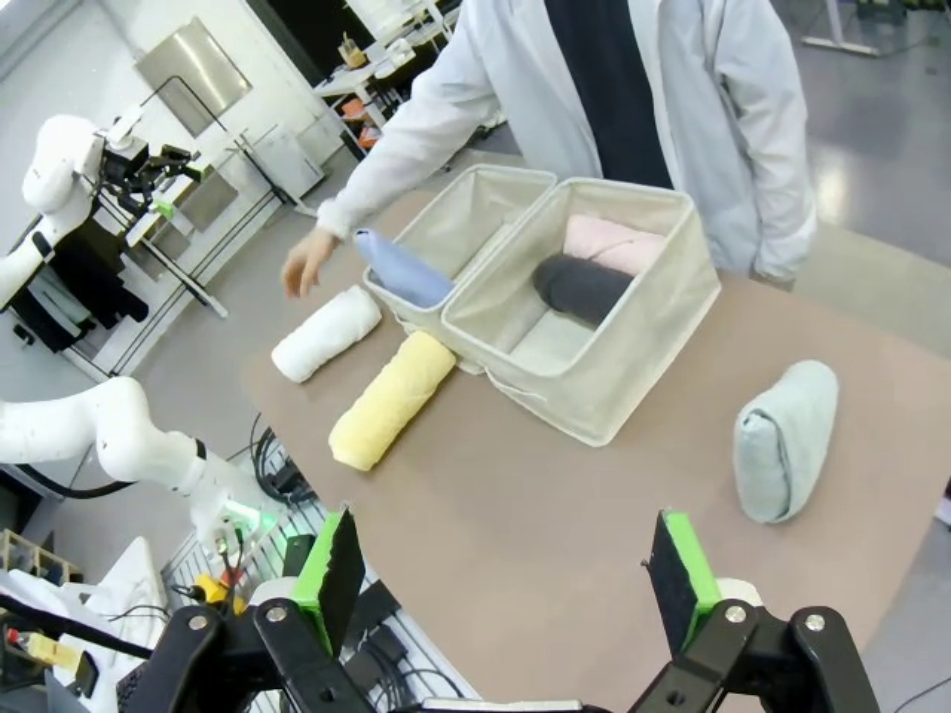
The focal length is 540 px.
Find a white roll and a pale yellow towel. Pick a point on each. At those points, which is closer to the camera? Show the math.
White roll: pixel (348, 318), depth ≈ 92.2 cm
Pale yellow towel: pixel (367, 430), depth ≈ 72.7 cm
Comparison: 72.7 < 92.2
Closer to the camera: pale yellow towel
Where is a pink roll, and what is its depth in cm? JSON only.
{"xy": [621, 248], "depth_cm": 67.5}
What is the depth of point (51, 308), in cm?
308.4
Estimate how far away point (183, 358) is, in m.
3.46
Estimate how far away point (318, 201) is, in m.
3.86
